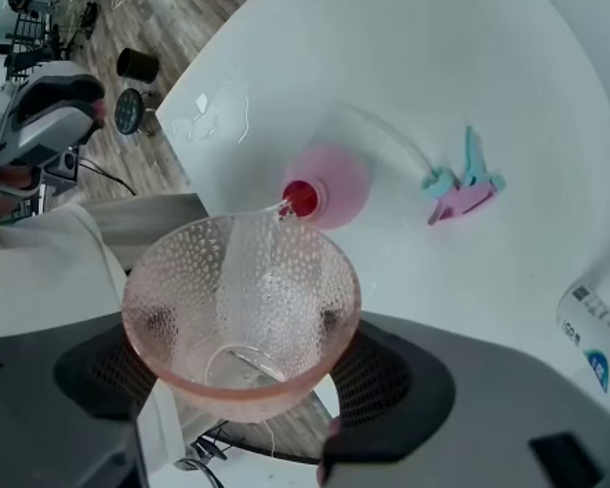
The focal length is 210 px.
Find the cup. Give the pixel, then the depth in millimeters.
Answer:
(243, 299), 107 millimeters

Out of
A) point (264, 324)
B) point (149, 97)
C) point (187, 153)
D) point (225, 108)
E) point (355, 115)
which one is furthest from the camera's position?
point (149, 97)

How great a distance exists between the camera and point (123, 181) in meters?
1.42

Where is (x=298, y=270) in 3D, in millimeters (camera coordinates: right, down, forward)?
(-3, 13, 99)

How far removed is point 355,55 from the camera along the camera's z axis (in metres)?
0.20

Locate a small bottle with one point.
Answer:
[598, 338]

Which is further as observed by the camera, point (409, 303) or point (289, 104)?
point (409, 303)

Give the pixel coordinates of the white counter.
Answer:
(429, 25)

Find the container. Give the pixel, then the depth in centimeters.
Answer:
(341, 182), 13.2 centimeters

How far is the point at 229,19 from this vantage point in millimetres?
197

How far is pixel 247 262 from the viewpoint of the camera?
98 mm

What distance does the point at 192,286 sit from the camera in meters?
0.09

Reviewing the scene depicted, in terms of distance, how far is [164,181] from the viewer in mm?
1278

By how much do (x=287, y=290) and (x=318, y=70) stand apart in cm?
25.8

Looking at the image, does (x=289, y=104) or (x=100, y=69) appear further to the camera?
(x=100, y=69)

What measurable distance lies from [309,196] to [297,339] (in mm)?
78

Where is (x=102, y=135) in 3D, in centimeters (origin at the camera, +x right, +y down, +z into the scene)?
(-206.7, -110.0, 132.9)

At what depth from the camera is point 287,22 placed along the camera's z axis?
7.47 inches

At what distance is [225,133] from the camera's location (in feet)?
0.87

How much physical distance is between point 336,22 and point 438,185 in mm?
227

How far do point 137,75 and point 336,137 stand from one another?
1.74m
